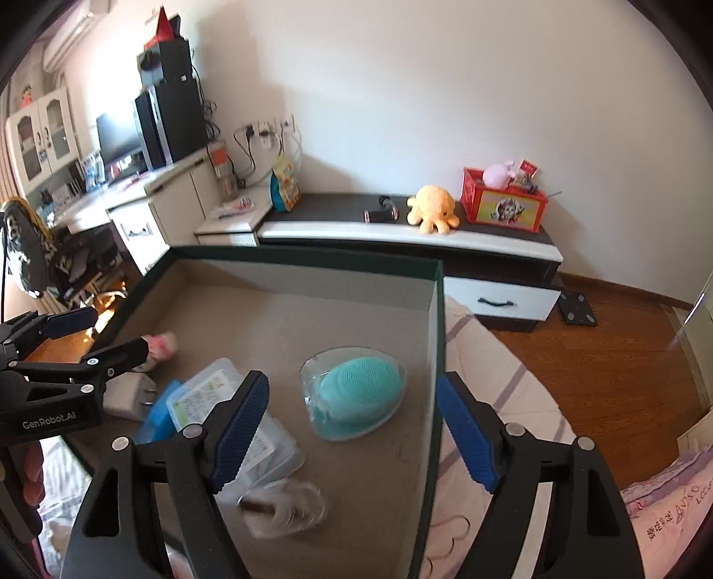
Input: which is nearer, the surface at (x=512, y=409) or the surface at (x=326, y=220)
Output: the surface at (x=512, y=409)
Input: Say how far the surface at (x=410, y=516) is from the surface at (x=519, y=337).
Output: around 117 cm
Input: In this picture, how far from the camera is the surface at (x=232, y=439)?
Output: around 7 cm
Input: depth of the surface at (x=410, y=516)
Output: around 13 cm
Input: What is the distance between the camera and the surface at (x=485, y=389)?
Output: around 18 cm
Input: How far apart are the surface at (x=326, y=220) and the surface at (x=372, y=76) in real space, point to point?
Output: around 64 cm
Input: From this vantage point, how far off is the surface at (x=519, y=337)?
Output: around 106 cm
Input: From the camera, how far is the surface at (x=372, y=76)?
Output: around 80 cm
